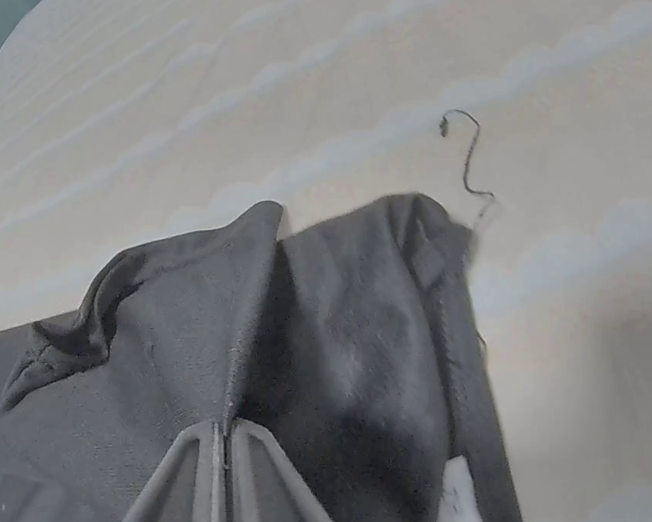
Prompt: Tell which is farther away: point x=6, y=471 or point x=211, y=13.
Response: point x=211, y=13

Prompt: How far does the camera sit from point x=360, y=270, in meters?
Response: about 0.125 m

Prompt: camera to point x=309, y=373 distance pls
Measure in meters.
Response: about 0.119 m

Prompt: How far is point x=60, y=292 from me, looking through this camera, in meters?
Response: about 0.201 m

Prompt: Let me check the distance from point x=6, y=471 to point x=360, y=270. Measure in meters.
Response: about 0.193 m

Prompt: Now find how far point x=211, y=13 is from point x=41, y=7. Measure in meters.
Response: about 1.028 m

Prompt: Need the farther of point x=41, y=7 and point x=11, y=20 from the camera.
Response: point x=11, y=20

